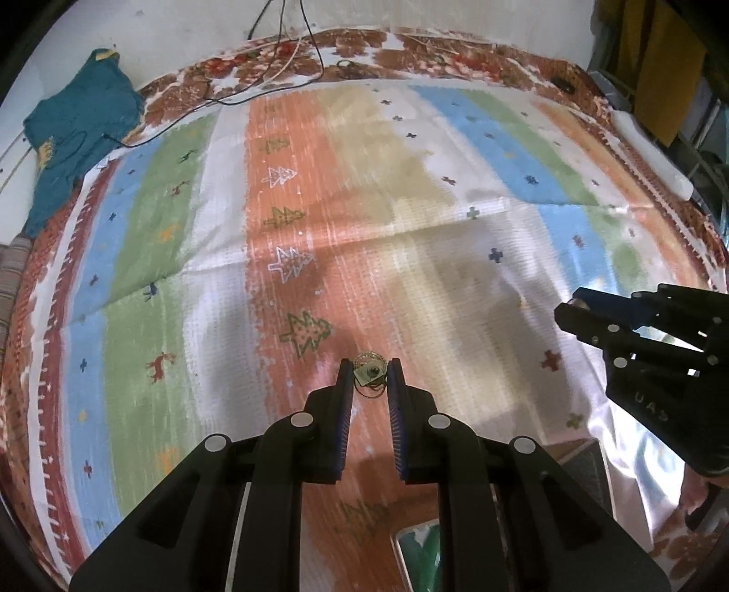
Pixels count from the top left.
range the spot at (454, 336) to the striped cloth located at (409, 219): 4.9in.
